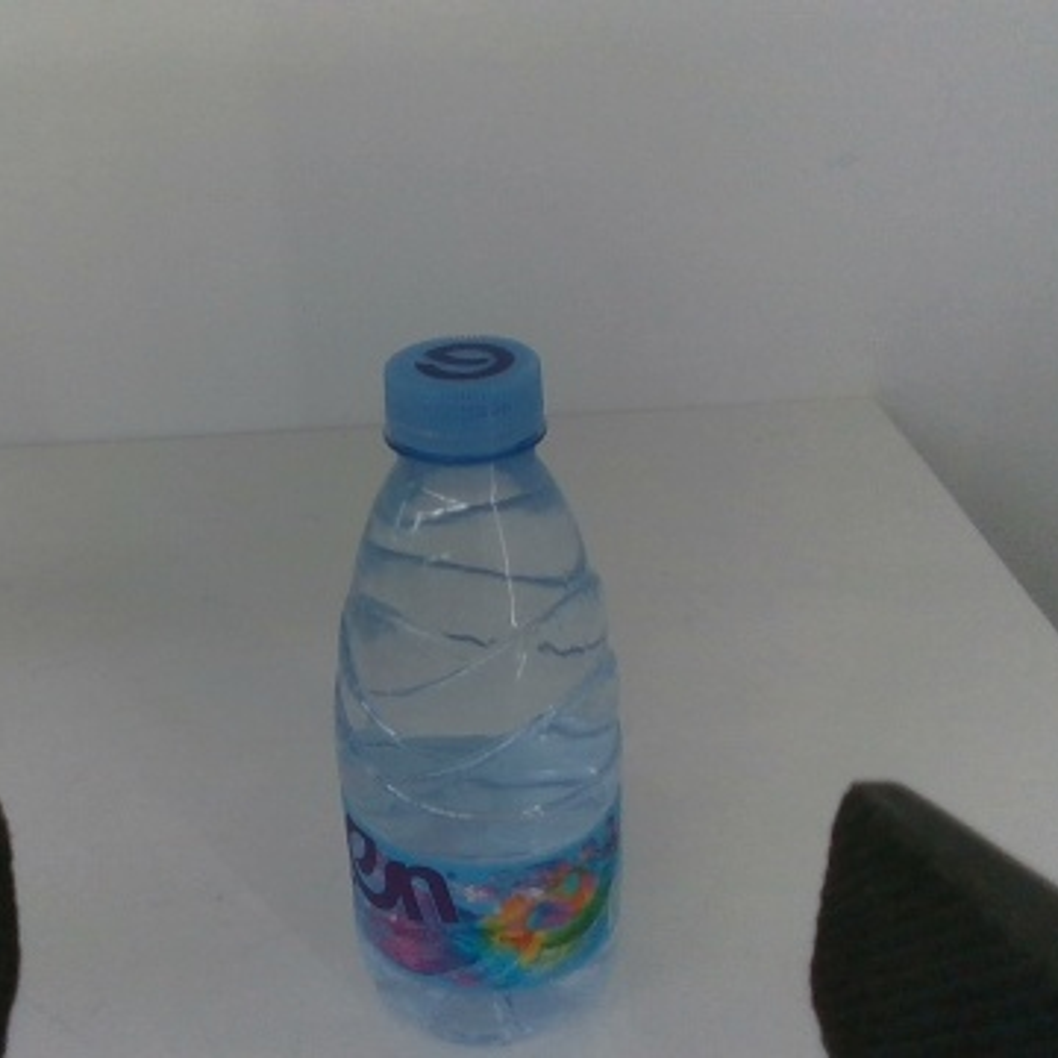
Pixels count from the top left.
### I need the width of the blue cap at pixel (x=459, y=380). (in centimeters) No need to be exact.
approximately 3 cm

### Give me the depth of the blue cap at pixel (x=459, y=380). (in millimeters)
approximately 249 mm

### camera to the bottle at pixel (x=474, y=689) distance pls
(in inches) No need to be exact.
approximately 11 in

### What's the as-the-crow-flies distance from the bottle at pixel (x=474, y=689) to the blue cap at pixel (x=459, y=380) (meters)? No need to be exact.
approximately 0.06 m

